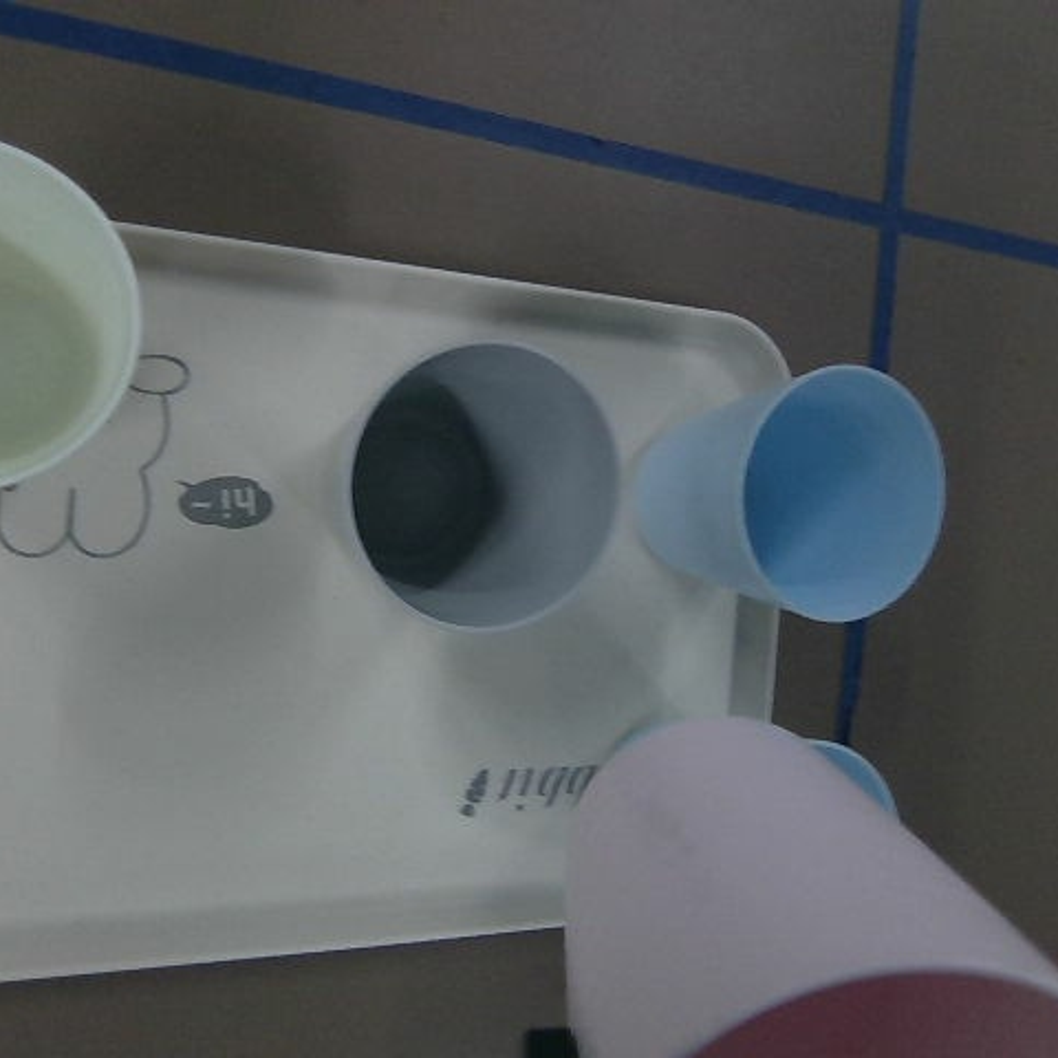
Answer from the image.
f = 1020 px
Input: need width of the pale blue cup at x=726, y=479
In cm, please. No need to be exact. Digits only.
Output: 10
